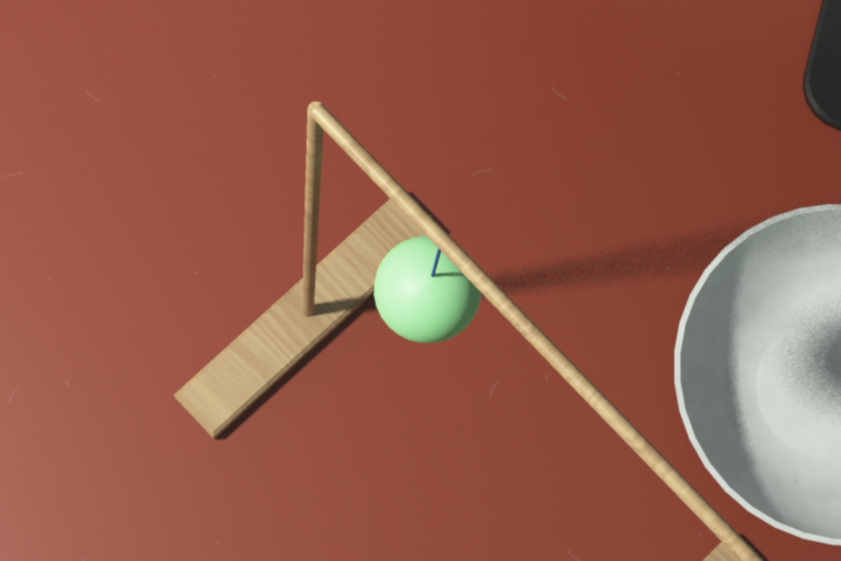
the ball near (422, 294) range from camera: 0.92m
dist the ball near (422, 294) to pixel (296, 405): 0.32m
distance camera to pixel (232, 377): 1.22m
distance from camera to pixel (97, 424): 1.22m
